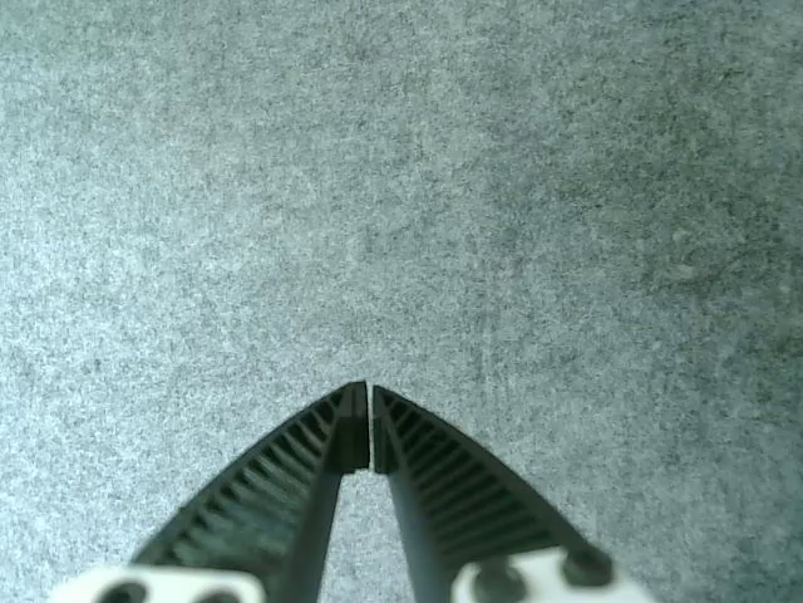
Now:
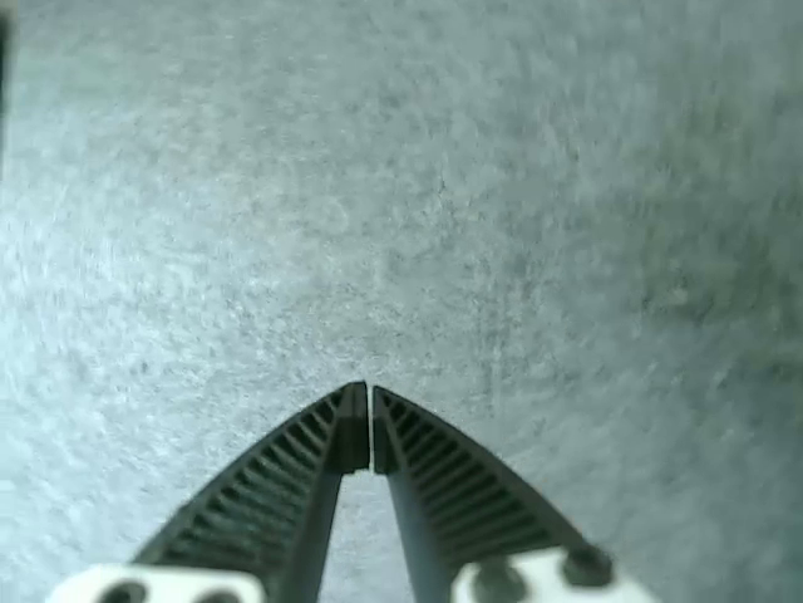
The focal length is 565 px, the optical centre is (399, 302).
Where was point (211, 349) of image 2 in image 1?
[170, 343]
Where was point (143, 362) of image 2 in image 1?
[96, 359]
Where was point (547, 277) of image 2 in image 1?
[540, 252]
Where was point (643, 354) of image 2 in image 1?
[644, 334]
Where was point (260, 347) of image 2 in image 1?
[225, 338]
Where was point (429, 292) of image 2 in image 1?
[412, 272]
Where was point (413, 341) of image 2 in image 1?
[397, 326]
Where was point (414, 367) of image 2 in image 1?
[397, 354]
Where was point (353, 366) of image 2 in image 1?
[330, 355]
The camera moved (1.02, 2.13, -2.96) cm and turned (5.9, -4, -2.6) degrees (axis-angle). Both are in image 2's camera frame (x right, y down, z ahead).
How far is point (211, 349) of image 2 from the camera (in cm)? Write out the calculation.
In image 1: (170, 343)
Lens distortion: small
With the camera's turn undone = (170, 343) rotated by (-5.9, 4, 2.6) degrees = (209, 391)
Parallax in y = 391 − 349 = 42 px
Pixels from centre = 391 − 302 = 89 px
Depth = (focal length × move down − pixels from centre × move ahead) ÷ parallax = (565 × 2.13 − 89 × (-2.96)) ÷ 42 = (1203.45 − (-263.44)) ÷ 42 = 1466.89 ÷ 42 = 34.9 cm
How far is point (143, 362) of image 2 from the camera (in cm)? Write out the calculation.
In image 1: (96, 359)
Lens distortion: small
With the camera's turn undone = (96, 359) rotated by (-5.9, 4, 2.6) degrees = (138, 403)
Parallax in y = 403 − 362 = 41 px
Pixels from centre = 403 − 302 = 101 px
Depth = (focal length × move down − pixels from centre × move ahead) ÷ parallax = (565 × 2.13 − 101 × (-2.96)) ÷ 41 = (1203.45 − (-298.96)) ÷ 41 = 1502.41 ÷ 41 = 36.6 cm
